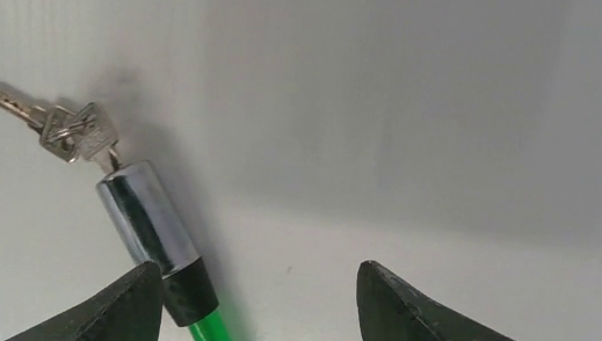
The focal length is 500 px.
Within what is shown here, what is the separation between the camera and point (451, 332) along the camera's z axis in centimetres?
9.1

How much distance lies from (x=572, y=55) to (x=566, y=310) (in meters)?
0.085

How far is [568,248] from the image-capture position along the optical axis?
0.174m

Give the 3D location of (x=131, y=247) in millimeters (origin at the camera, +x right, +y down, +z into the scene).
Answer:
(-58, 26, 166)

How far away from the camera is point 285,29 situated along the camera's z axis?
17.3 centimetres

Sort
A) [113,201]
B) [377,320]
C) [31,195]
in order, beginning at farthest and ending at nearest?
[31,195] → [113,201] → [377,320]

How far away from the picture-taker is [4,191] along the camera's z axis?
186mm

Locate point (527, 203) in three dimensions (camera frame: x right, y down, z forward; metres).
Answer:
(0.076, 0.012, 0.174)

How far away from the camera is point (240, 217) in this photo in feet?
0.592

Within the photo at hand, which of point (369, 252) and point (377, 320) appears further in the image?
point (369, 252)

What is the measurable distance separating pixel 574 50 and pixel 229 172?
119mm

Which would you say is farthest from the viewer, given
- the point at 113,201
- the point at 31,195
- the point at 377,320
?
the point at 31,195

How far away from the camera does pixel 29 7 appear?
0.178m

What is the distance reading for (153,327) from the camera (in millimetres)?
132

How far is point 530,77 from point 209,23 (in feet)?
0.353

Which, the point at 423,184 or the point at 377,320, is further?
the point at 423,184

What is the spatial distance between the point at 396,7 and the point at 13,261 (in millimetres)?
172

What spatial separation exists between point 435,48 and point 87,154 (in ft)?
0.412

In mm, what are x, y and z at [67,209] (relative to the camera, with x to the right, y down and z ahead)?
(-90, 15, 184)

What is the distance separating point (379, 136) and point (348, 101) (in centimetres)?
1.6

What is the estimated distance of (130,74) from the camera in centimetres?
17.8

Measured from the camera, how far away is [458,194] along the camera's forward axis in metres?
0.175
